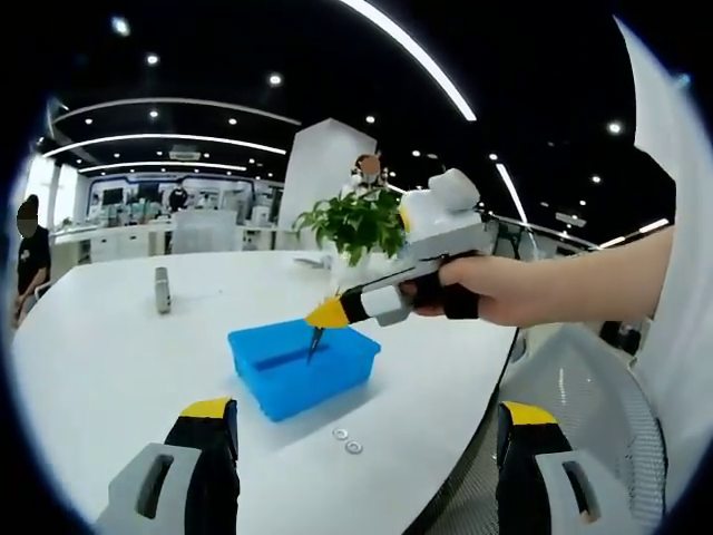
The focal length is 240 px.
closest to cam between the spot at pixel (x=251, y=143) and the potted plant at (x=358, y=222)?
The potted plant at (x=358, y=222).
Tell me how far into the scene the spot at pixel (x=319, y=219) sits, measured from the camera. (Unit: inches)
~30.8 inches.
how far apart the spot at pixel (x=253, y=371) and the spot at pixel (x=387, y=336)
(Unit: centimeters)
~29.6 centimeters.
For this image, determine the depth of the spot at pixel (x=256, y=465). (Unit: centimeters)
~14.7 centimeters.
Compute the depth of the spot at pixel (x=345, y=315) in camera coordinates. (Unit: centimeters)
~20.5 centimeters.
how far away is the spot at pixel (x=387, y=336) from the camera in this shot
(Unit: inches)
~18.0 inches.
